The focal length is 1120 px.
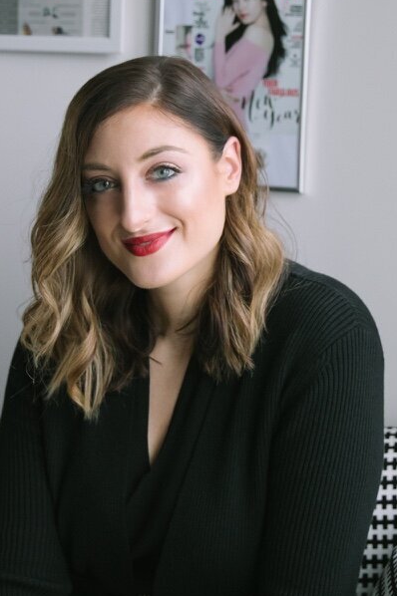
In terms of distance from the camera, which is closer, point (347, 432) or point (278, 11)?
point (347, 432)

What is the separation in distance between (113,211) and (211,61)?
1.89 feet

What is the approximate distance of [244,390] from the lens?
1.46 meters

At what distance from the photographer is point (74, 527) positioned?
5.03ft

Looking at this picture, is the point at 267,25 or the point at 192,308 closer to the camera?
the point at 192,308

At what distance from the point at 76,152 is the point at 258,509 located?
51 cm

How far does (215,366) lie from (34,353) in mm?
246

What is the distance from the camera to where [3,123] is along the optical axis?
2066 millimetres

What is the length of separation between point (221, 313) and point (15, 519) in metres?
0.38

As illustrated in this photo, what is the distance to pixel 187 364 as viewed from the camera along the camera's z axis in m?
1.54

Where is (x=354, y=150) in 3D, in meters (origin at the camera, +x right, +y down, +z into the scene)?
(0.26, -0.25, 1.87)

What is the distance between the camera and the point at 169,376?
1555 mm

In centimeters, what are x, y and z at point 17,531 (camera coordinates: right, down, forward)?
(-23, 30, 151)

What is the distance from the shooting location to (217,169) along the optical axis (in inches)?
57.9

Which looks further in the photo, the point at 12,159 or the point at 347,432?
the point at 12,159

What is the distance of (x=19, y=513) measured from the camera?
1.51 metres

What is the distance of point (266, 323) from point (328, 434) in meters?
0.18

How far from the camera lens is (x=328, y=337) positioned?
142 cm

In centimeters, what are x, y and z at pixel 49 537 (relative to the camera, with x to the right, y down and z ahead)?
(-19, 31, 152)

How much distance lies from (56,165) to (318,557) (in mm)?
598

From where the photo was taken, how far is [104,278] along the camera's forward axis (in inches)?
61.7
